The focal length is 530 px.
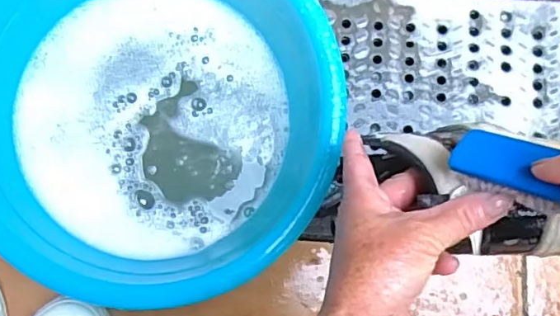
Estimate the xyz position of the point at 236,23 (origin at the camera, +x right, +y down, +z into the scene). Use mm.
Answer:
(-48, -141, 571)

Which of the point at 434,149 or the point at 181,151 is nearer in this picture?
the point at 434,149

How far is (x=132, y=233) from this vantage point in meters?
0.538

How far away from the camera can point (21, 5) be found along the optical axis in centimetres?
49.4

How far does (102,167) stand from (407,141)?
312mm

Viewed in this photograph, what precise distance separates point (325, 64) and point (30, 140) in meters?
0.311

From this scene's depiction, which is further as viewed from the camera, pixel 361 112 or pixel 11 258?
pixel 361 112

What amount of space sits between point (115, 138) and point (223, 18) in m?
0.170

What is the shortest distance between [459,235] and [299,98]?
25.1cm

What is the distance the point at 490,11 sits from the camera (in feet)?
2.169

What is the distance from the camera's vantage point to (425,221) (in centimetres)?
33.6

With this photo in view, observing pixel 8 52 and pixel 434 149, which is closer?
pixel 434 149

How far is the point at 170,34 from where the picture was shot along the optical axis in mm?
567

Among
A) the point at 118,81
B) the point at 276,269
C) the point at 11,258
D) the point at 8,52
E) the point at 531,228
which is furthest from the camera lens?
the point at 276,269

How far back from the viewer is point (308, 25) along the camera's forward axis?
48.8 cm

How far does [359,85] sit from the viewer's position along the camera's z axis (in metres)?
0.634

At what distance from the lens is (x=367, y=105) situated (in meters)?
0.630

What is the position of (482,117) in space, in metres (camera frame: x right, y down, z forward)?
(0.230, -0.045, 0.641)

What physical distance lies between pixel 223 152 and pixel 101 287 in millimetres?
190

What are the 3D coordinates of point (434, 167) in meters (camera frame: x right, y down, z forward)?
(0.103, 0.008, 0.374)

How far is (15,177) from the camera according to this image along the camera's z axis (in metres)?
0.511

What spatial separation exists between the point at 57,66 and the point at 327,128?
294mm

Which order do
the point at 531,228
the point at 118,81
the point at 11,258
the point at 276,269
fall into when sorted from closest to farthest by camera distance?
the point at 531,228 → the point at 11,258 → the point at 118,81 → the point at 276,269
